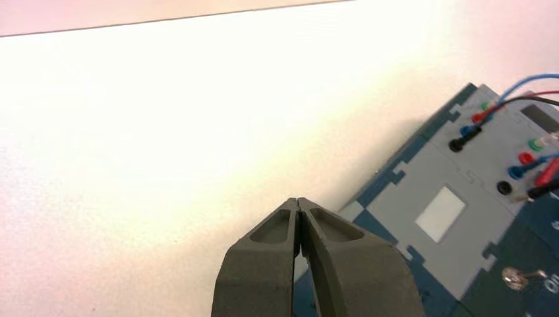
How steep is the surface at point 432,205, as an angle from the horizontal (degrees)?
1 degree
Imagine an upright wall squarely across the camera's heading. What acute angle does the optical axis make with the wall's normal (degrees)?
67 degrees
